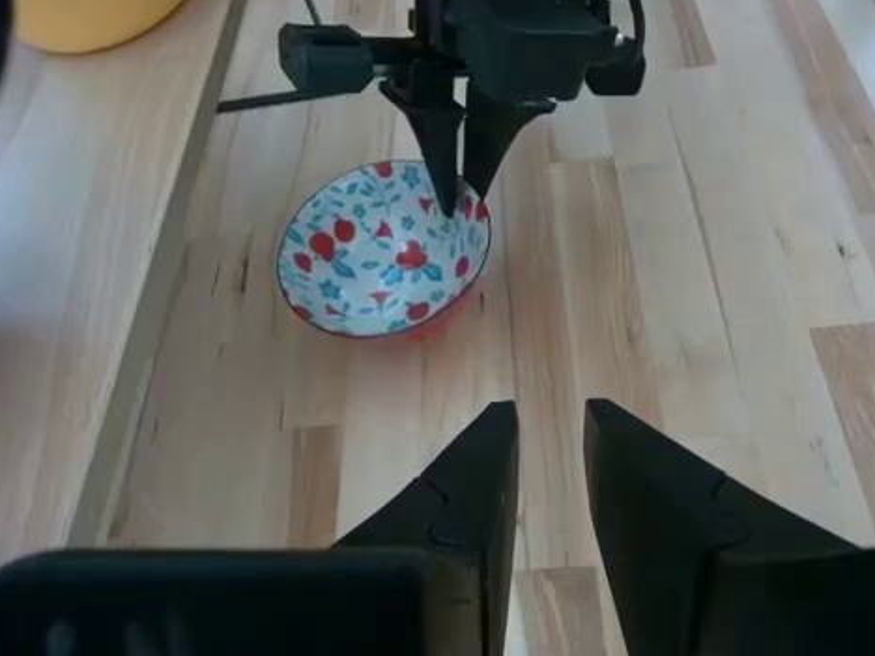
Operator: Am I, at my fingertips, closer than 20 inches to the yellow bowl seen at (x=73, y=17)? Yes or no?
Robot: Yes
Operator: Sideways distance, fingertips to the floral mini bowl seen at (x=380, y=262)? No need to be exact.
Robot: 9 centimeters left
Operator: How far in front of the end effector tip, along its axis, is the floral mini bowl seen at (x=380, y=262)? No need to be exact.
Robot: 28 centimeters
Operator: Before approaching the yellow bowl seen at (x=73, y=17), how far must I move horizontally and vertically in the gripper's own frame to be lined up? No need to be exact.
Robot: 21 centimeters left, 10 centimeters up
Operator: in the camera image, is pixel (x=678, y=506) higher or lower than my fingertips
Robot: Lower
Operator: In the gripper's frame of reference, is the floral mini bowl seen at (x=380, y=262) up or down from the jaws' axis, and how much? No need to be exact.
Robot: 4 centimeters down
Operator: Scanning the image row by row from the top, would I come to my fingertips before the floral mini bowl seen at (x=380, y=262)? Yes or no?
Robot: No
